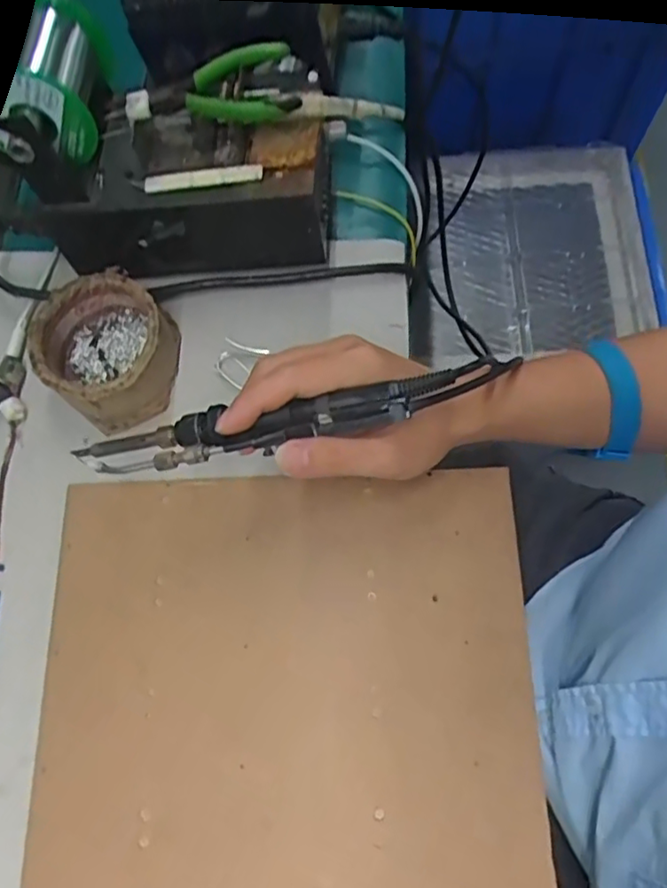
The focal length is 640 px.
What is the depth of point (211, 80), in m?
0.377
